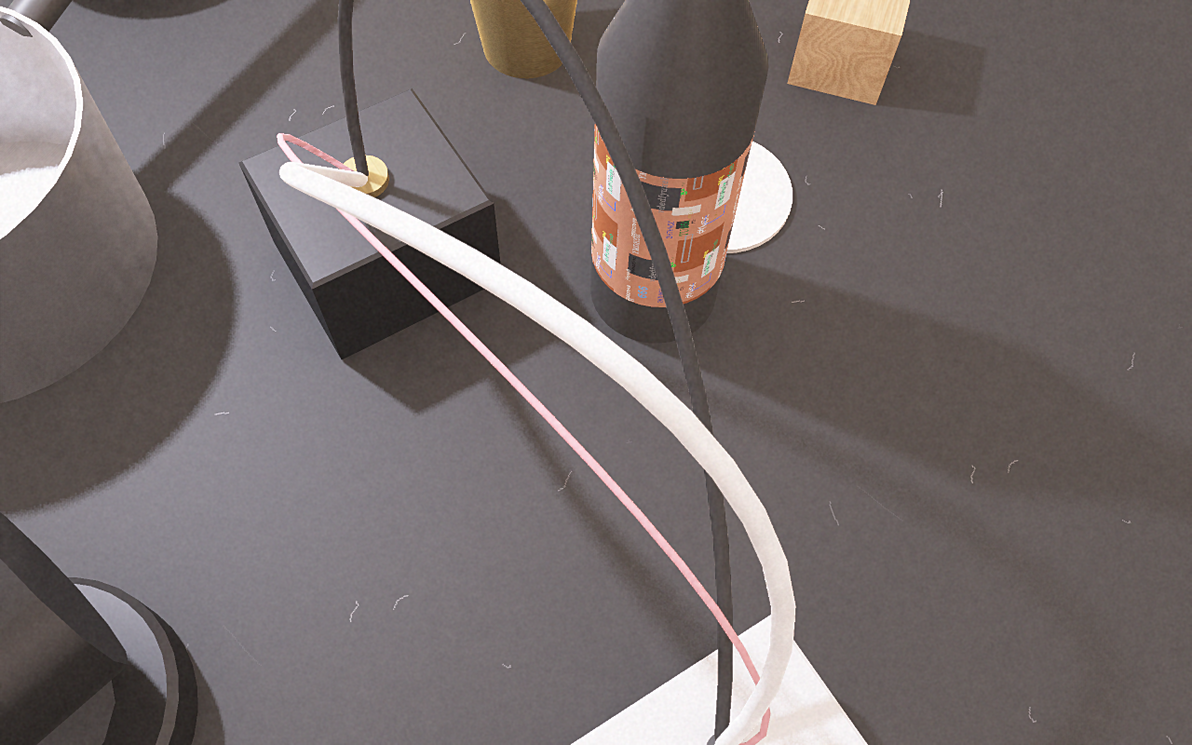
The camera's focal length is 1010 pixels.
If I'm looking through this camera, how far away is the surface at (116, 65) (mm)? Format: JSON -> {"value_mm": 688}
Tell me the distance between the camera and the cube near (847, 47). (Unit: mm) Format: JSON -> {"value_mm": 650}
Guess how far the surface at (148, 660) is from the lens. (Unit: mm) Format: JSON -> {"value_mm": 467}
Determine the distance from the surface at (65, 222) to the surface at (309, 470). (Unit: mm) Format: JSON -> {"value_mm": 176}
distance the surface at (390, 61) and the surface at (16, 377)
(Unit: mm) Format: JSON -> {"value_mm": 312}
